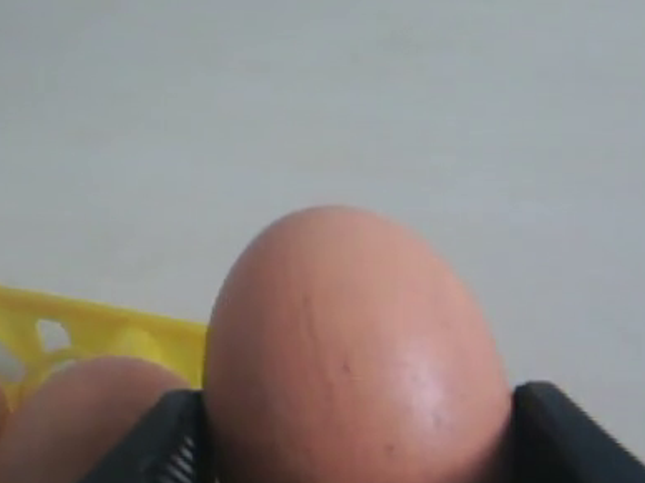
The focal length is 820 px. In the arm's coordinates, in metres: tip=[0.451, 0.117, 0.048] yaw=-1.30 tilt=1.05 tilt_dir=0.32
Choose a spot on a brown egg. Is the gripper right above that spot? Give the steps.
Brown egg: at (354, 410)
Where the gripper would land: (358, 449)
Offset right in the image ≈ 0.001 m
Offset up in the image ≈ -0.008 m (as if seen from straight overhead; perspective puts the point's pixel above the landing spot)
Image right, in the arm's axes = (cos(yaw), sin(yaw)) = (cos(-1.30), sin(-1.30)) = (0.267, -0.964)
Image up, in the arm's axes = (-sin(yaw), cos(yaw)) = (0.964, 0.267)
Move = offset right * image right + offset up * image up = 0.001 * (0.267, -0.964) + (-0.008) * (0.964, 0.267) = (-0.007, -0.003) m
New position = tip + move = (0.451, 0.117) + (-0.007, -0.003) = (0.444, 0.114) m
Length of the move = sqrt((-0.007)^2 + (-0.003)^2) = 0.008 m
Lined up (within 0.02 m)? 0.008 < 0.02, so yes
